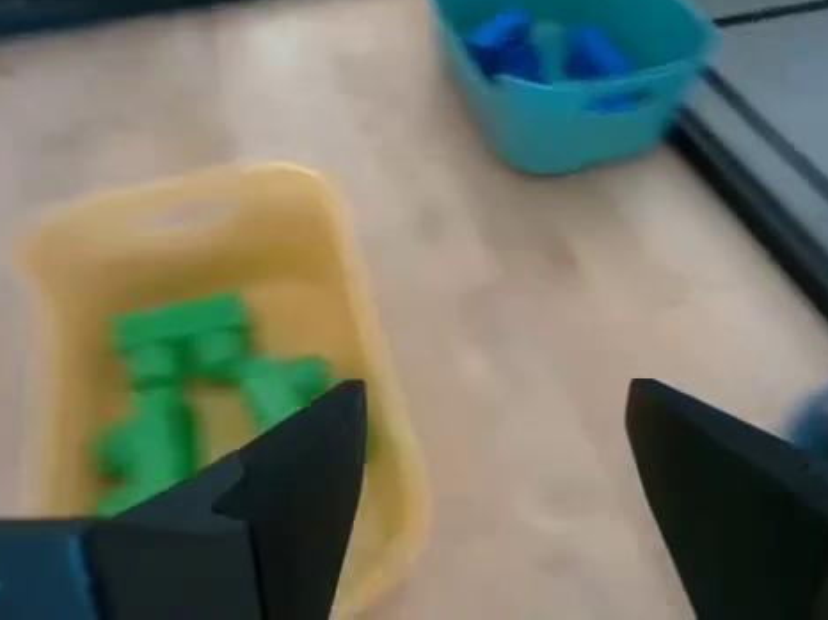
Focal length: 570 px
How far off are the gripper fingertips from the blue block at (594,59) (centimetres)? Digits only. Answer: 36.1
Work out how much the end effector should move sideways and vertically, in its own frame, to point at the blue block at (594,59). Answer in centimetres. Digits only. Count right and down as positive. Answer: (9.6, -7.6)
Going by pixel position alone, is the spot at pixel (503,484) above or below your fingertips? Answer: below
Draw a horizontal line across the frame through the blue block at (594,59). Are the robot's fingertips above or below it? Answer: below
